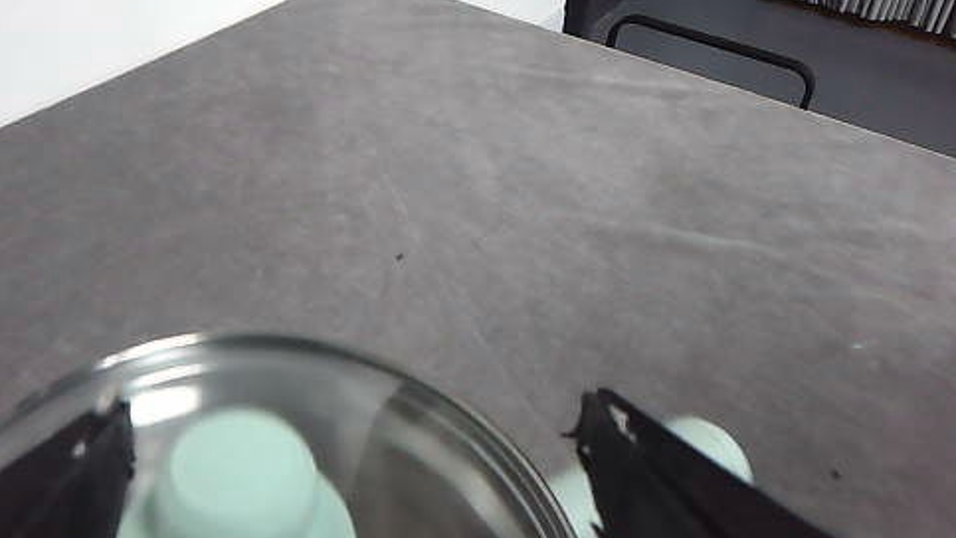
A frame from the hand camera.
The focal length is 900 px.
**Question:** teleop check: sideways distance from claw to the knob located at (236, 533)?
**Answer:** 2.4 cm to the left.

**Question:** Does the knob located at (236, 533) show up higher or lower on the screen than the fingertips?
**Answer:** Lower.

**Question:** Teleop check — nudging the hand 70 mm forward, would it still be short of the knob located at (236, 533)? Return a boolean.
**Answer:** False

